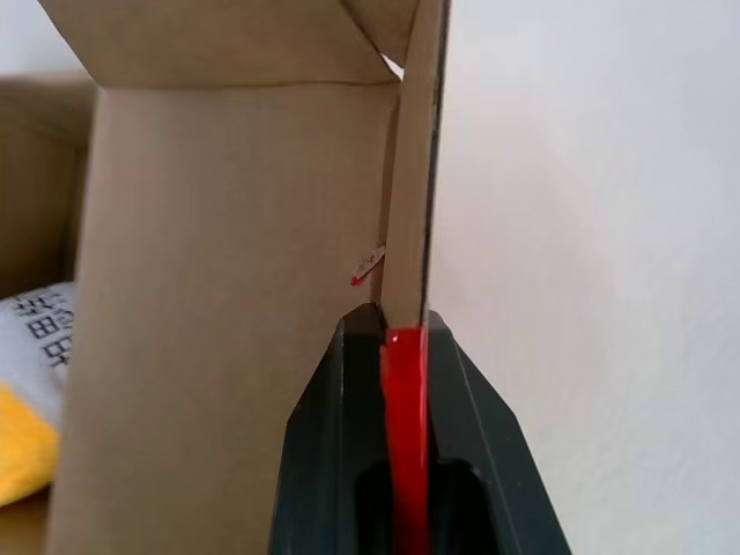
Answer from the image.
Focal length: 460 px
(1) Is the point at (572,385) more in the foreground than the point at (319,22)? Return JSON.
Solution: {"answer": false}
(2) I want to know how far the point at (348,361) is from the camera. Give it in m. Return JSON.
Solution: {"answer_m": 0.071}
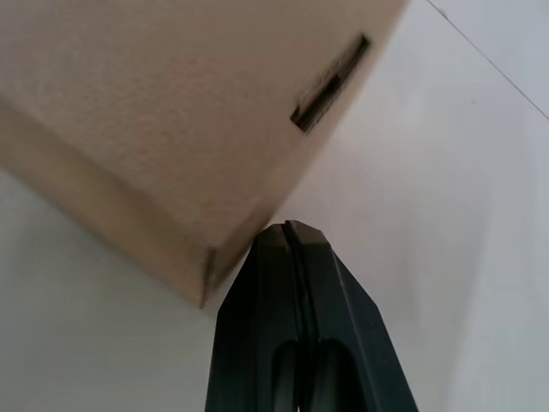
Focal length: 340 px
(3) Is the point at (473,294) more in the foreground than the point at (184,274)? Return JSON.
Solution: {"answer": false}
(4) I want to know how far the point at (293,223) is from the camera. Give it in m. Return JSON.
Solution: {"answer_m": 0.072}
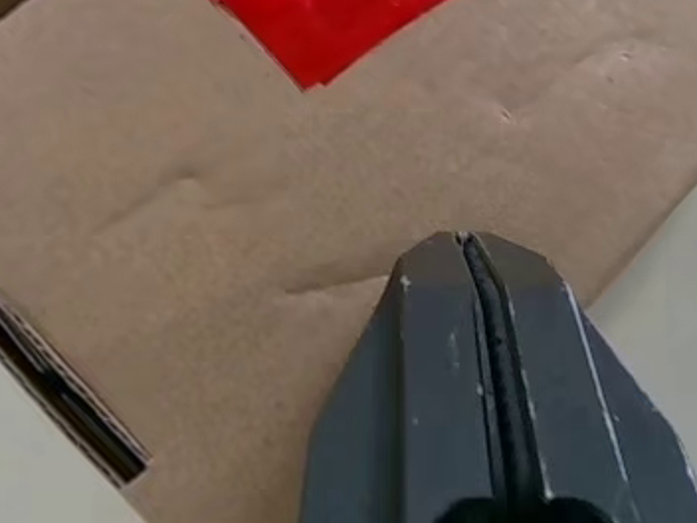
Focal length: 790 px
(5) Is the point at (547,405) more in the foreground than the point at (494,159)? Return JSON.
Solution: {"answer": true}
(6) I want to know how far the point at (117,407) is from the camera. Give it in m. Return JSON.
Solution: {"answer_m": 0.097}
